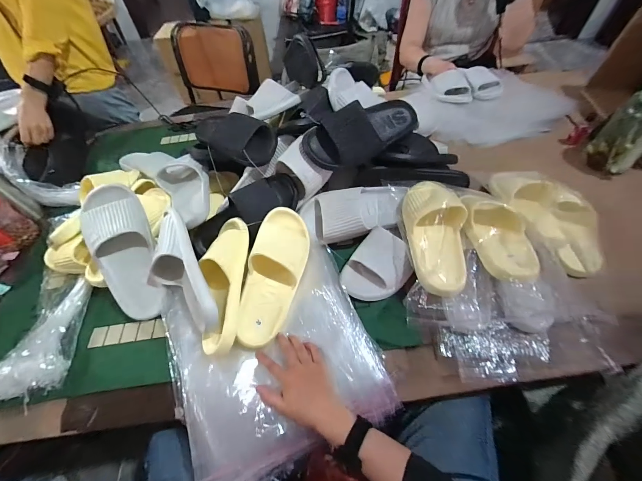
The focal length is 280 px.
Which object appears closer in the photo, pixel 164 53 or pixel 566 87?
pixel 566 87

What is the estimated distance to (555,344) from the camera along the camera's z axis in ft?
1.671

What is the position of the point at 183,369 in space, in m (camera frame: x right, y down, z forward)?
(-0.235, 0.221, 0.482)

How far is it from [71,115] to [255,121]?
2.413 ft

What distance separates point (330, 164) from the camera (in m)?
0.586

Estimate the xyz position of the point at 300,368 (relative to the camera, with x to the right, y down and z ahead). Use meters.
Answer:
(-0.034, 0.213, 0.466)

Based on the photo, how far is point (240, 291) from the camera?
510 mm

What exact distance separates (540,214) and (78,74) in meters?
1.281

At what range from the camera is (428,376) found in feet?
1.581

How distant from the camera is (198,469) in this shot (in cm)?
42.8

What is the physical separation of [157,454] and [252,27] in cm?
211.0

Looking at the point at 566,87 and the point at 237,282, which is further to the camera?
the point at 566,87

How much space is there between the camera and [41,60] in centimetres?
77.0

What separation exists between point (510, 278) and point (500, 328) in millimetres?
130

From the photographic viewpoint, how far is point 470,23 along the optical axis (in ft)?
3.294

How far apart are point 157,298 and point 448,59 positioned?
3.939ft

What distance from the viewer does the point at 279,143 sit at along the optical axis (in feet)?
2.030

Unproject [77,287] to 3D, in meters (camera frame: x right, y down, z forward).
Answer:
(-0.510, 0.099, 0.588)

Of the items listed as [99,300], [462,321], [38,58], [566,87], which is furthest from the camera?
[566,87]

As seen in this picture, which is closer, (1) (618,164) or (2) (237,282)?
(2) (237,282)

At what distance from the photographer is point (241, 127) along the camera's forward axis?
0.606 metres

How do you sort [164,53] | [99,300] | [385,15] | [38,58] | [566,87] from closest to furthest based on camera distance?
[99,300] < [38,58] < [566,87] < [385,15] < [164,53]

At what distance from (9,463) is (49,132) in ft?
3.150
